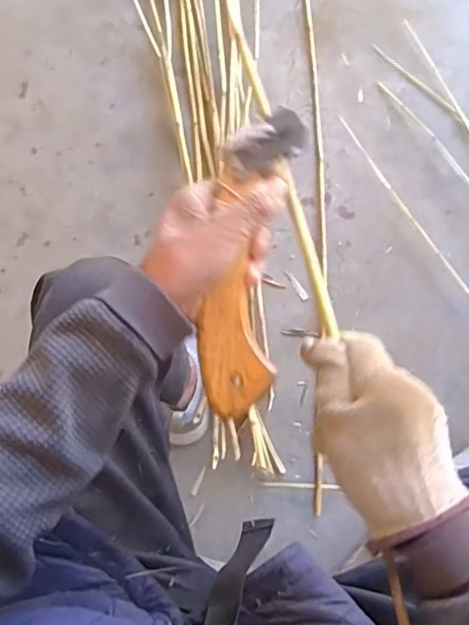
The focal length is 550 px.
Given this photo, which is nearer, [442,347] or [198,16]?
[442,347]

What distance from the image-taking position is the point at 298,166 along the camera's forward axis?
1.126 meters

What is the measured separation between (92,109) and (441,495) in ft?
3.722

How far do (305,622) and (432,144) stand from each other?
39.01 inches

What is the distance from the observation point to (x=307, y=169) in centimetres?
112.4

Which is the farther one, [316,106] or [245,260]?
[316,106]

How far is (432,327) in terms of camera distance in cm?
101.0

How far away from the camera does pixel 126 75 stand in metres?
1.238

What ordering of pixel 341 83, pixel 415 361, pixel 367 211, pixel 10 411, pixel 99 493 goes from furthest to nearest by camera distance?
pixel 341 83 > pixel 367 211 > pixel 415 361 > pixel 99 493 > pixel 10 411

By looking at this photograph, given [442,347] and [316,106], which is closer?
[442,347]

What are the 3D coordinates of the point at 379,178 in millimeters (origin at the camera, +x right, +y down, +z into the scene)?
(294, -272, 1121)

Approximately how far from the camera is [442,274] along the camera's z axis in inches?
41.99

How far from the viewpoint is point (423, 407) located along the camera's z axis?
35.6cm

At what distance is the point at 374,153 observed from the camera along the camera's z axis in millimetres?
1138

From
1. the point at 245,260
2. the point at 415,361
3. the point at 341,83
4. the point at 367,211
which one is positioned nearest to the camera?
the point at 245,260

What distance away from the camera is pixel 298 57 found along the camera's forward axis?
4.027 ft

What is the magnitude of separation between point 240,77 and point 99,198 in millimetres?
396

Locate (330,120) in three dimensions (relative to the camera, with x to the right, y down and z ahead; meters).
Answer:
(0.203, -0.407, 1.167)

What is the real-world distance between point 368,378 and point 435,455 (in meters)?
0.062

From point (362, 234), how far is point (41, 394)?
845mm

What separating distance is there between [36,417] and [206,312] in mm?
135

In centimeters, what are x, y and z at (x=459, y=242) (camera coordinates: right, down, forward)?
(43.9, -13.6, 107.7)

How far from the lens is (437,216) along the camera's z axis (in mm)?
1100
